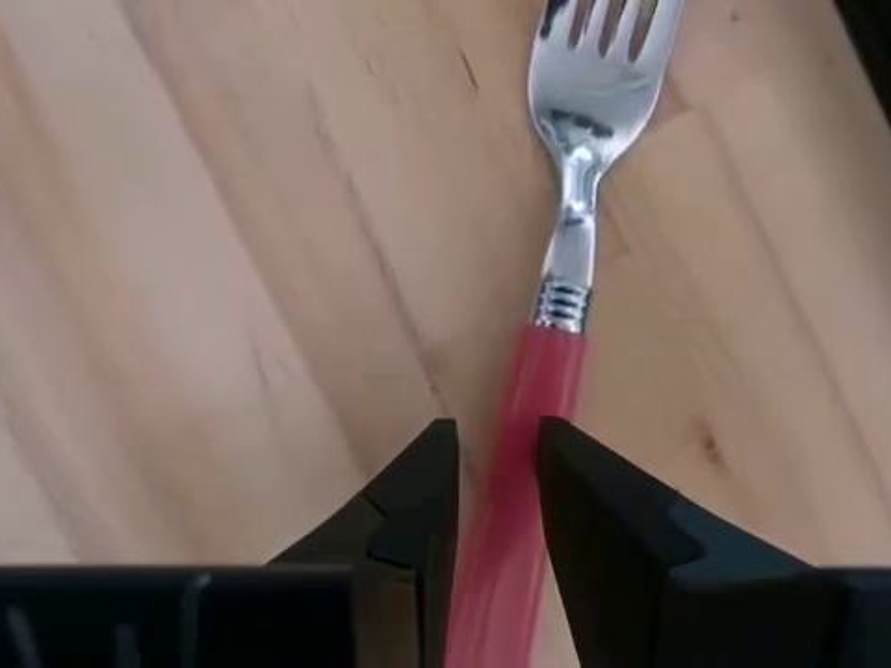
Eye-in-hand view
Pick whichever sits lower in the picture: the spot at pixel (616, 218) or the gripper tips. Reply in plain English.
In the picture, the gripper tips appear lower than the spot at pixel (616, 218).

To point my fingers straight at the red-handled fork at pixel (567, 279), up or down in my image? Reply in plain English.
In the picture, up.

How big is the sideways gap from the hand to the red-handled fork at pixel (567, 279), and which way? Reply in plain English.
It comes to 0.5in right.

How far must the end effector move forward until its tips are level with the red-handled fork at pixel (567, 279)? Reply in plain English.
0.5in ahead.

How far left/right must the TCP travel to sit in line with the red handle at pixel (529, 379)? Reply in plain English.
Roughly 0.2in right for the red handle at pixel (529, 379).

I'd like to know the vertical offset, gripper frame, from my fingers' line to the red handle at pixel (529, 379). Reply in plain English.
You need 0.4in up.

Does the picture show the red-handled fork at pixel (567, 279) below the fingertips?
No.

